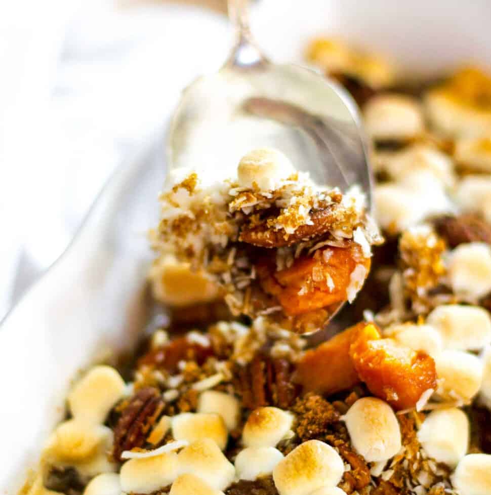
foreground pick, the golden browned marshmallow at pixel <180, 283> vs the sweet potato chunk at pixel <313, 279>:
the sweet potato chunk
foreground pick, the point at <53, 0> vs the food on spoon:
the food on spoon
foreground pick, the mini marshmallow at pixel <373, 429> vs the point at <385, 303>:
the mini marshmallow at pixel <373, 429>
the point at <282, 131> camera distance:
258 millimeters
